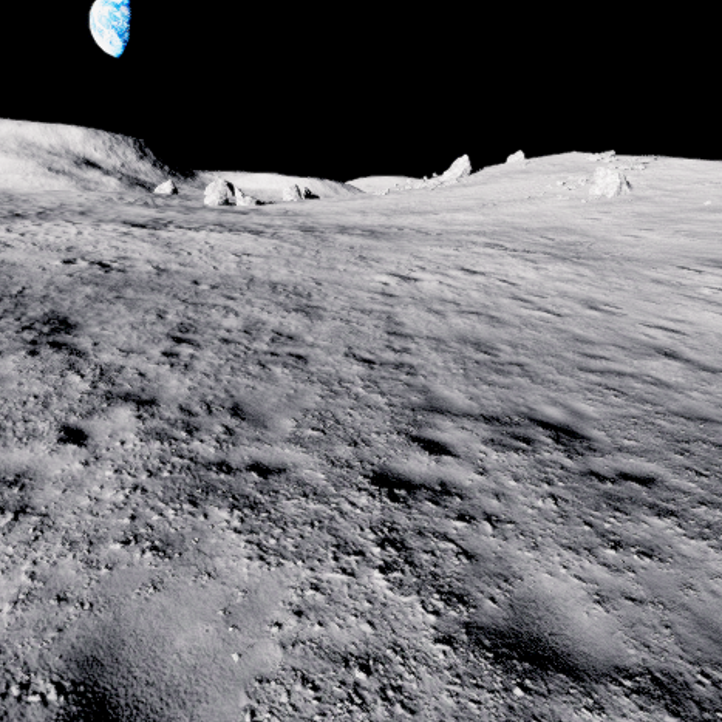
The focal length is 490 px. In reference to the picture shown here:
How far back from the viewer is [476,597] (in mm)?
3503

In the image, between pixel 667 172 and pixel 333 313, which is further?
pixel 667 172

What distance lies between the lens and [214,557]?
3.82 metres

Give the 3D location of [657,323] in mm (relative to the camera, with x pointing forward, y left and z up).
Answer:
(12734, -7785, 939)

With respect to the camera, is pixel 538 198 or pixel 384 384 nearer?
pixel 384 384

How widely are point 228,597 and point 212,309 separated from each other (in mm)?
9524

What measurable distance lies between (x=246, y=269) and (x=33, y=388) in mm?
11398

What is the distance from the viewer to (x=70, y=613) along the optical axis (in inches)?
127

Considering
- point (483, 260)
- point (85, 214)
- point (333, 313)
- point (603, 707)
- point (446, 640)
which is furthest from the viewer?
point (85, 214)

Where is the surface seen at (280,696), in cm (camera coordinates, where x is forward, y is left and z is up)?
(270, 46, -193)

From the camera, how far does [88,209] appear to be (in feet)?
152

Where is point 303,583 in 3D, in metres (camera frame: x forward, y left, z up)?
(3.58, 0.42, -1.67)

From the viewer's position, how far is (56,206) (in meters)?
48.1

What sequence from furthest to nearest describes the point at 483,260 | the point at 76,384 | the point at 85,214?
the point at 85,214 → the point at 483,260 → the point at 76,384

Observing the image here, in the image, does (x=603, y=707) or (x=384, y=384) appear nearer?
(x=603, y=707)

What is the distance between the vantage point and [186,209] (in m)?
54.9

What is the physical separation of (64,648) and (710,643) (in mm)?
4248

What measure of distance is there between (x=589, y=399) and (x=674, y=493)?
2.73 metres

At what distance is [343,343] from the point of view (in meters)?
9.97

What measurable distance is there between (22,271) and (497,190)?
149ft

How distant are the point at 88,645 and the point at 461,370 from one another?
22.7ft

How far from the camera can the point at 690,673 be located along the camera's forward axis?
2.93 m

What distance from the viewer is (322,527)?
4235 millimetres
